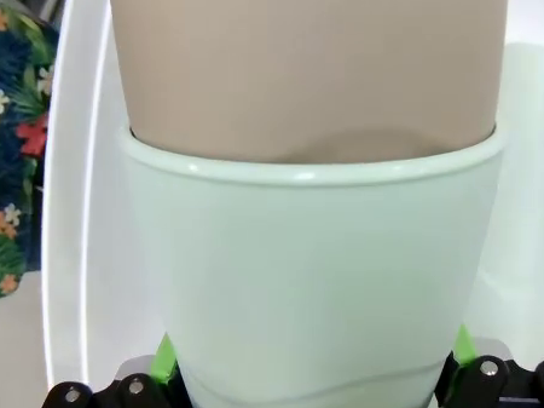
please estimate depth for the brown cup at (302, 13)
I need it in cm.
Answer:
5.3 cm
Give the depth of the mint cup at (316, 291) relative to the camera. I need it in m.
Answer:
0.072 m
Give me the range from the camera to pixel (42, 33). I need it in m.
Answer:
0.495 m
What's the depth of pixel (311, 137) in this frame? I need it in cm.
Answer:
6.1 cm
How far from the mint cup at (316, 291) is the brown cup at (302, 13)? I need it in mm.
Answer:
43 mm
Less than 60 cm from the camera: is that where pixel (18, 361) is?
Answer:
no
